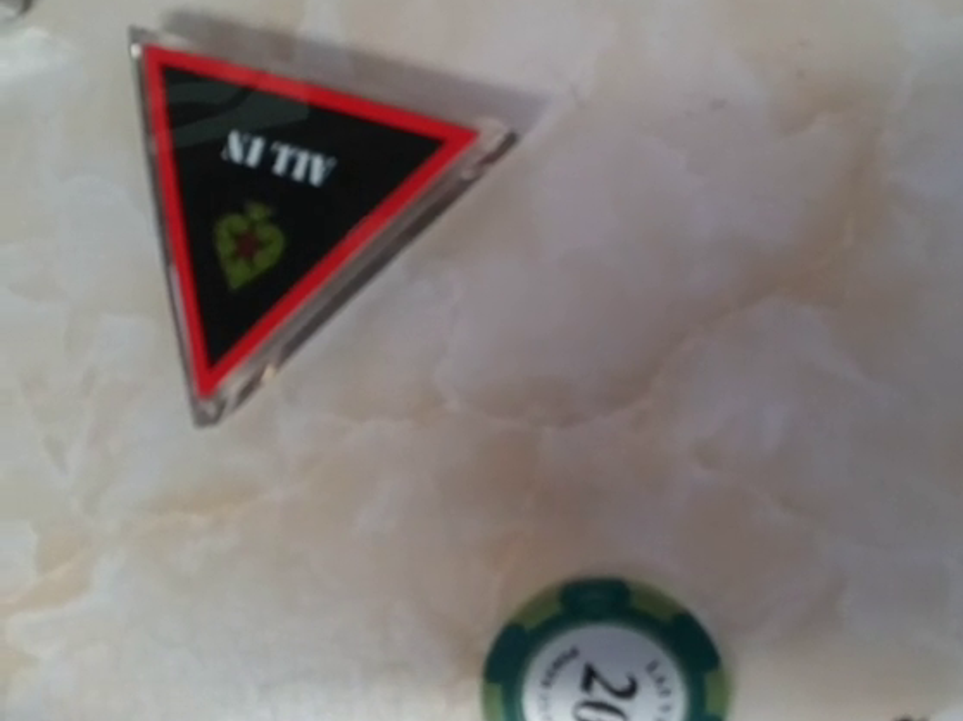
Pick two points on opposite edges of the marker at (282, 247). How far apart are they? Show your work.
Real size: about 5.3 cm
Endpoints: (244, 401), (322, 87)
Size in pixels = sqrt((322 - 244)^2 + (401 - 87)^2) = 324 px
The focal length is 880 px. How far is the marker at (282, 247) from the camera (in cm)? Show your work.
Distance from the camera = focal length * real size / size in pixels = 880 * 5.3 / 324 = 14.4 cm
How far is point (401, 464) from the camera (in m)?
0.141
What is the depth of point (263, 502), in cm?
14.3
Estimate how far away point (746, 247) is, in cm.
13.7
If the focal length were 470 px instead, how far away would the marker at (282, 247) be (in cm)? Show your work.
Distance from the camera = focal length * real size / size in pixels = 470 * 5.3 / 324 = 7.7 cm
